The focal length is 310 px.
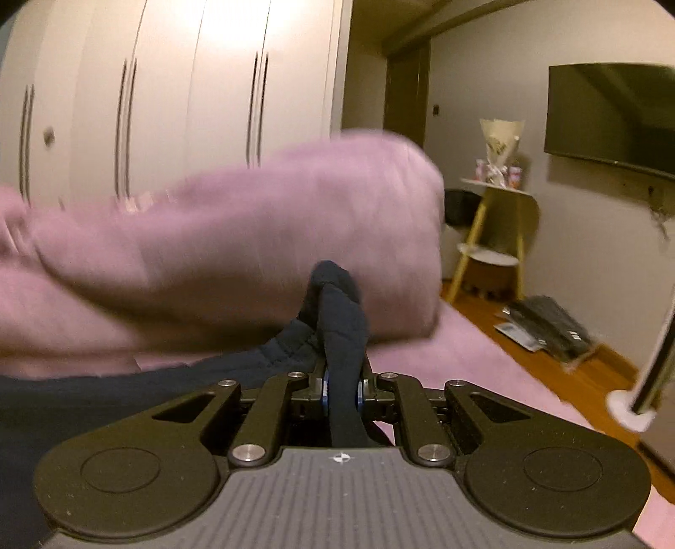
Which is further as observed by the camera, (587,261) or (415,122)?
(415,122)

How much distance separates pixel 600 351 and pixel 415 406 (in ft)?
5.614

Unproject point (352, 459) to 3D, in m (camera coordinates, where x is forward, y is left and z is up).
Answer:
(0.055, -0.002, -0.034)

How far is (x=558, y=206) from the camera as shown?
1415 mm

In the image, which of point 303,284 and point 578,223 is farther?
point 578,223

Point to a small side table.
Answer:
(494, 219)

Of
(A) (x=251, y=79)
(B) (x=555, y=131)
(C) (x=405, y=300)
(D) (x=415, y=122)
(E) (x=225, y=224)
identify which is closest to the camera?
(E) (x=225, y=224)

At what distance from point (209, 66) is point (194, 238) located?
169.6 cm

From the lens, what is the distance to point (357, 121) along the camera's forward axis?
324.9 centimetres

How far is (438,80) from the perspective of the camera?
229.0 centimetres

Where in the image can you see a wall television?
(611, 115)

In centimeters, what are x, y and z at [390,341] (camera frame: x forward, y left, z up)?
(37.0, -5.9, -6.9)

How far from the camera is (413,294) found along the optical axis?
0.347 m

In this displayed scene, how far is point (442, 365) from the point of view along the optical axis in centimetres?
33.4

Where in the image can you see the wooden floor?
(504, 342)

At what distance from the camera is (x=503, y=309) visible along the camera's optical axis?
1.679 meters

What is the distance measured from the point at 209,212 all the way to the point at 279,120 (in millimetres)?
1586

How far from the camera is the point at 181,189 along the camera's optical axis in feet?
1.200

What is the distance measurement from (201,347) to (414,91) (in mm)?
3193

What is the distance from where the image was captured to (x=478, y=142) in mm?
1977
